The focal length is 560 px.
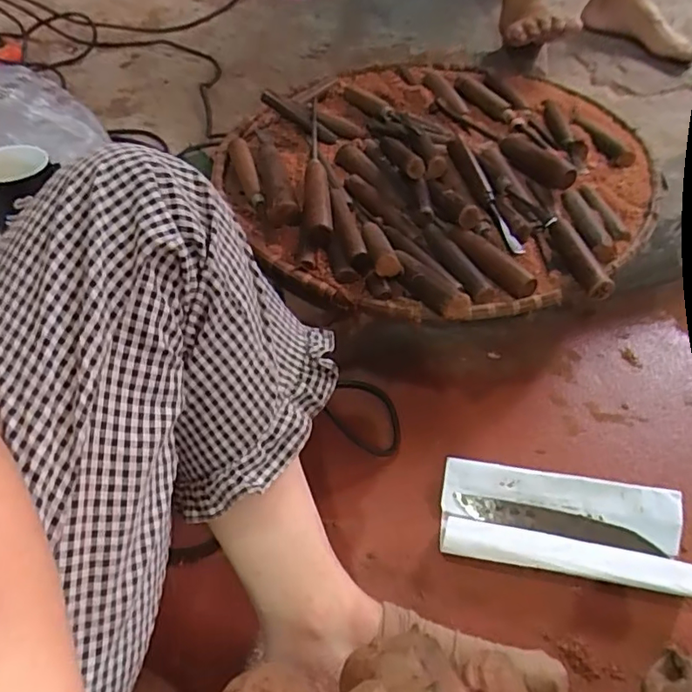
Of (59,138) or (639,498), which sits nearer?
(639,498)

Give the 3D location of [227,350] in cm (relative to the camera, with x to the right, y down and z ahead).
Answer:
(-8.0, 0.3, 37.8)

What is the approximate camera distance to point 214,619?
18.60 inches

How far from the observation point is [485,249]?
56.9 cm

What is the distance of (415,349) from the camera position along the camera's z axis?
2.082 ft

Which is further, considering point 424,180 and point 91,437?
point 424,180

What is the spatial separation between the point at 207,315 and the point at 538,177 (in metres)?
0.464

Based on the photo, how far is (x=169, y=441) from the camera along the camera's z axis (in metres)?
0.368

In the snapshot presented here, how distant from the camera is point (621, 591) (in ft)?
1.574

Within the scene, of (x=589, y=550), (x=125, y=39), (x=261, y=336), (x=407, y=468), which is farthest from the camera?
(x=125, y=39)

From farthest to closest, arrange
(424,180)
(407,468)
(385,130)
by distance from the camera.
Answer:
(385,130) > (424,180) > (407,468)

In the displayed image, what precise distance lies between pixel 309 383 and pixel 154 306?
0.145m

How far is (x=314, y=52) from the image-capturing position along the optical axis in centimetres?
109.2

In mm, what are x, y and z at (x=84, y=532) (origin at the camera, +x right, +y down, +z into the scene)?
(-144, 103, 309)

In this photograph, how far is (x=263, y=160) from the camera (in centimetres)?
66.9

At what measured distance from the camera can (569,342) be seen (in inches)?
25.98

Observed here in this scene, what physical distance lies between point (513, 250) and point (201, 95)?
2.005 feet

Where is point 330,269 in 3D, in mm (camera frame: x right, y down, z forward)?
(-16, -78, 569)

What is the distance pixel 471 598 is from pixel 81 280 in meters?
0.398

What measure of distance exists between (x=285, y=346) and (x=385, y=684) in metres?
0.243

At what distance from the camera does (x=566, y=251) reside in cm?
53.5

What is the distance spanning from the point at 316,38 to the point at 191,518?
1.006 meters

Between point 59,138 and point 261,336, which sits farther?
point 59,138
